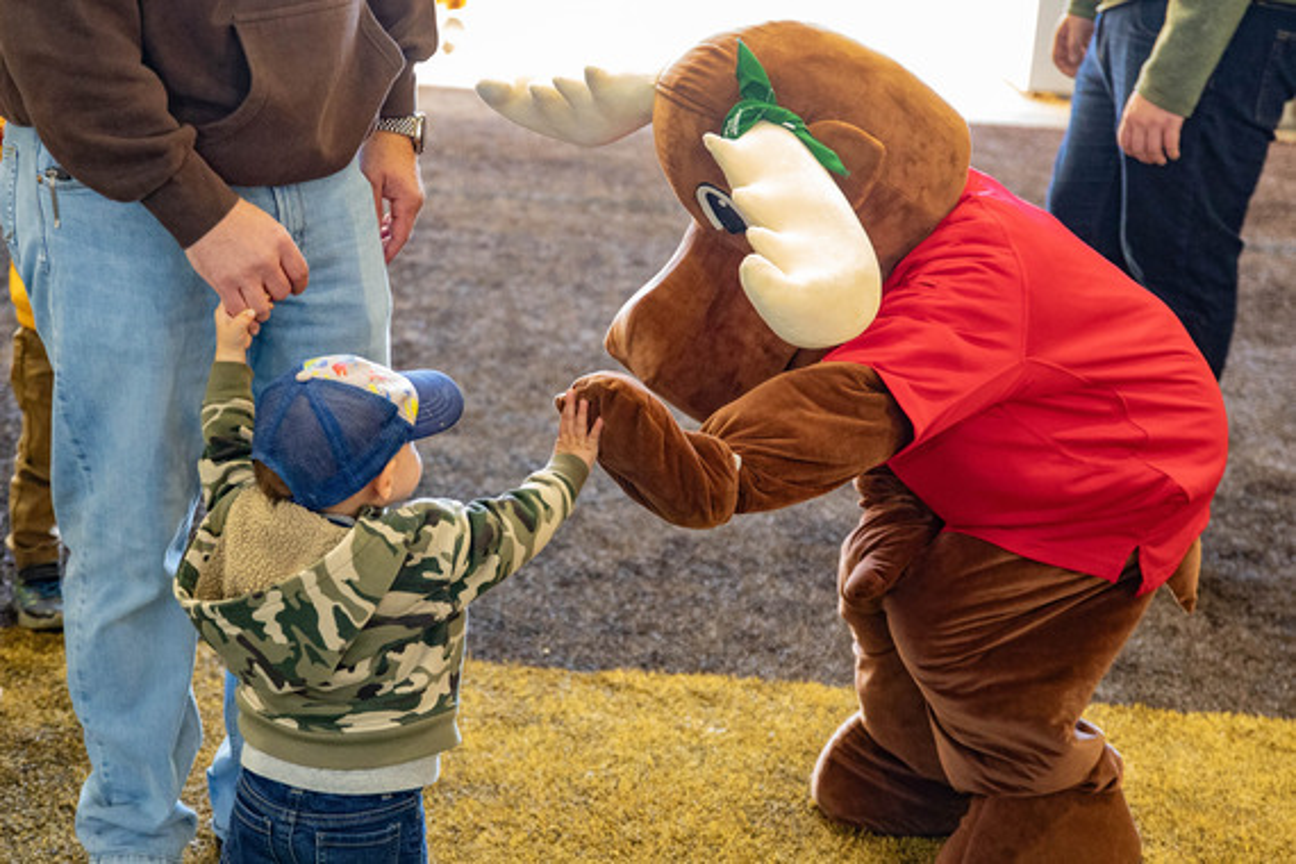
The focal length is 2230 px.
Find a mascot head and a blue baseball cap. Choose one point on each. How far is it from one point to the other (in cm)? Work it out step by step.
Mascot head: at (765, 198), depth: about 270.0 cm
Blue baseball cap: at (346, 424), depth: about 270.2 cm
Offset in the image plane: about 57.5 cm
Depth offset = 270.2 - 270.0 = 0.2 cm
Distance = sqrt(offset in the image plane^2 + depth offset^2) = sqrt(57.5^2 + 0.2^2) = 57.5 cm
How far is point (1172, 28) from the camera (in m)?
3.935
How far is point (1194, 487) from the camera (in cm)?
300.6
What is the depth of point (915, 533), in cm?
320.1
